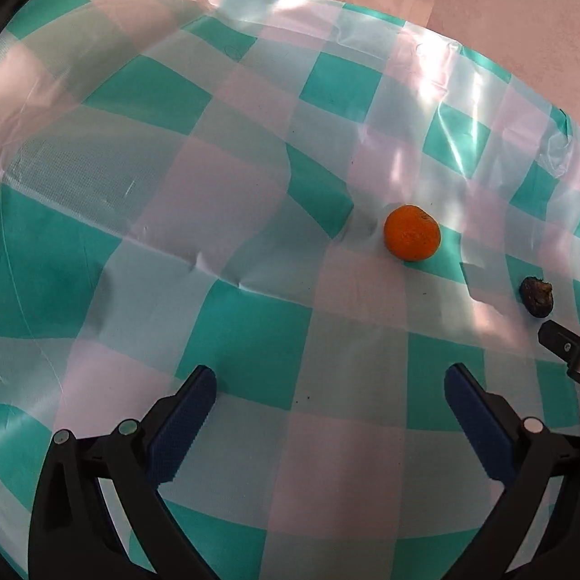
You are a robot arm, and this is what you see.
If the picture were rotated 90 degrees clockwise, would the orange at (411, 233) appear below or above the dark fruit at (537, 297)?
1) below
2) above
Answer: 2)
From the camera's view, can you rule out the dark fruit at (537, 297) being to the right of the orange at (411, 233)?
1) yes
2) no
Answer: 2)
